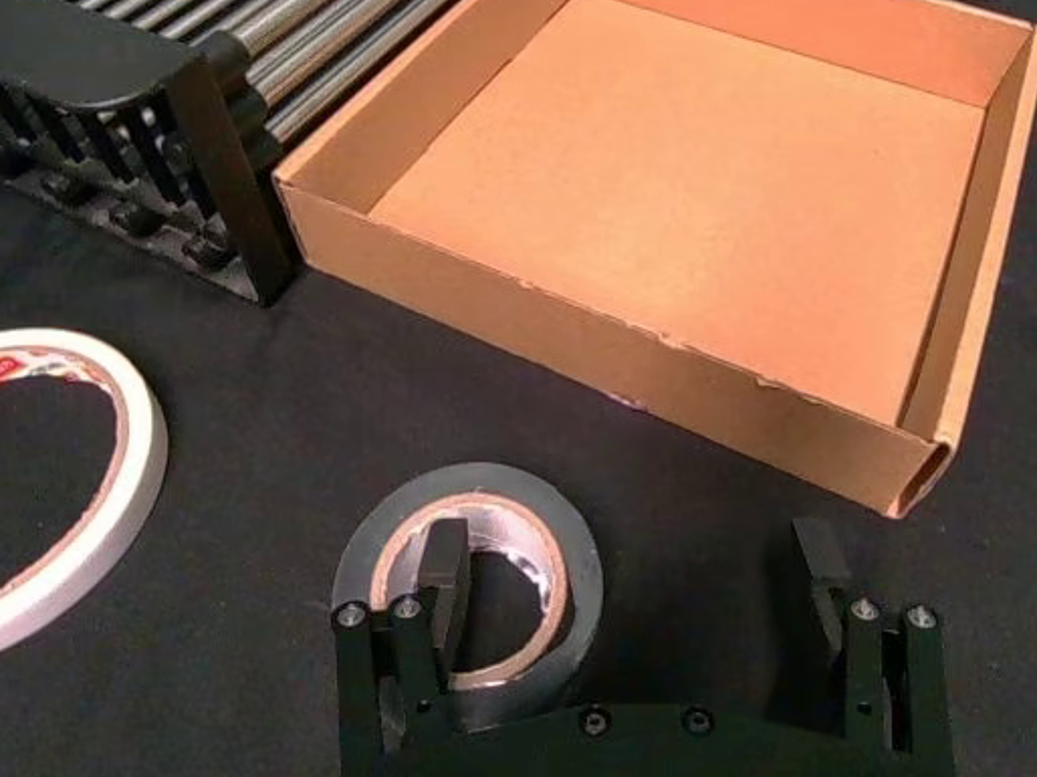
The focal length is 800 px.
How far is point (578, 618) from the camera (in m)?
0.18
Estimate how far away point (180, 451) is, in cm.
22.0
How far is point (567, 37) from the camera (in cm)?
34.7
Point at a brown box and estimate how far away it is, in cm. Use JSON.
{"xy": [618, 354], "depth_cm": 21.6}
